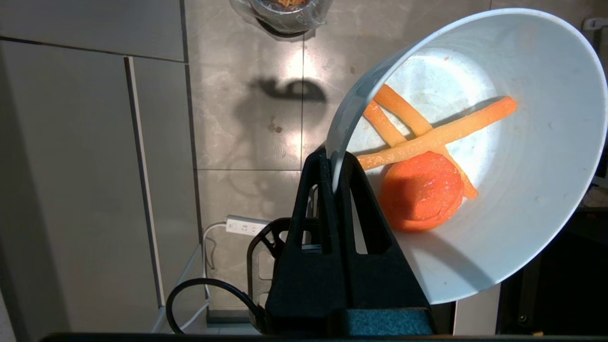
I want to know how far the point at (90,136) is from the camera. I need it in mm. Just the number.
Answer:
478
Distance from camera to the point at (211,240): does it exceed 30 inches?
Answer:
Yes
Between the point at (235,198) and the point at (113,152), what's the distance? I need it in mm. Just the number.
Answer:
627
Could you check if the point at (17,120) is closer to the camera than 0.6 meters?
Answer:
Yes
